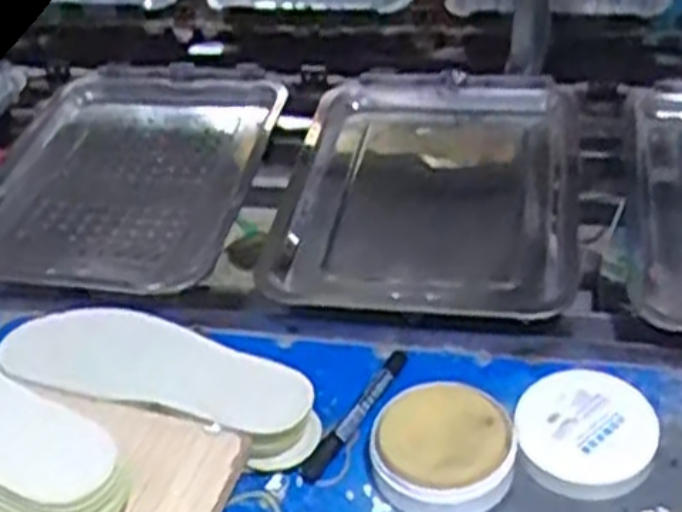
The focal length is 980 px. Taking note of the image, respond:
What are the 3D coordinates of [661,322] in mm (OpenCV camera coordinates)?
(257, 53, 777)

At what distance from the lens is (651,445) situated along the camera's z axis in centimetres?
74.0

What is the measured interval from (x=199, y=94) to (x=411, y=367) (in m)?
0.480

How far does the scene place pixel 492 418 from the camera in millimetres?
713

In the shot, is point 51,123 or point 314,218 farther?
point 51,123

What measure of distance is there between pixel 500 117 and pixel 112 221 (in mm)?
451

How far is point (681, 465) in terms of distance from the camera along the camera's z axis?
2.402ft

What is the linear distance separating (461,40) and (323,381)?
651mm

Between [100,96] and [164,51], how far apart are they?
20.6 cm

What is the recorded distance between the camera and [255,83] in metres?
1.150

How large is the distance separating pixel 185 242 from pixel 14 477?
0.343 metres

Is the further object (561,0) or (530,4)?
(561,0)

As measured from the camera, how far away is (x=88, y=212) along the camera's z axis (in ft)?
3.268

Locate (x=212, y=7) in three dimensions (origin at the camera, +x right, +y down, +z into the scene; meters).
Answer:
(-0.175, -0.337, 1.331)

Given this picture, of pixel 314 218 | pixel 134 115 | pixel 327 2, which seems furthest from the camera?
pixel 327 2

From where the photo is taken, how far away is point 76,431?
65.4cm

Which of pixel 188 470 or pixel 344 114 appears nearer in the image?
pixel 188 470

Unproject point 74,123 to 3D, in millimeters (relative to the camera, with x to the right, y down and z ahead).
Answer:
(-308, -154, 1137)

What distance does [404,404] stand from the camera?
74.4 cm

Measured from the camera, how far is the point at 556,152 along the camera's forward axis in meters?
1.119

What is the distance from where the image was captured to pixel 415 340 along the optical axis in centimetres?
85.7

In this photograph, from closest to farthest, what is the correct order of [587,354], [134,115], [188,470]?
[188,470] < [587,354] < [134,115]

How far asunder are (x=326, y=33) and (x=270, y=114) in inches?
10.77
